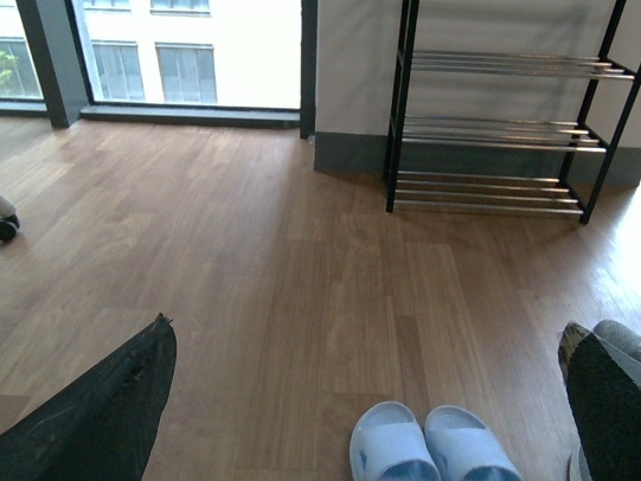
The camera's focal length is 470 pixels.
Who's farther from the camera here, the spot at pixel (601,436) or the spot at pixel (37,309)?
The spot at pixel (37,309).
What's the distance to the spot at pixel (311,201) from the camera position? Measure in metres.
1.158 metres.
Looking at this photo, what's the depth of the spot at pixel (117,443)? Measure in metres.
0.078 metres.
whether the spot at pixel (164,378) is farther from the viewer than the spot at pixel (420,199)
No.
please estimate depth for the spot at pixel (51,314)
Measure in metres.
0.824 metres.
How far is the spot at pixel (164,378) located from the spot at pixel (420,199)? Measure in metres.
1.107 metres.
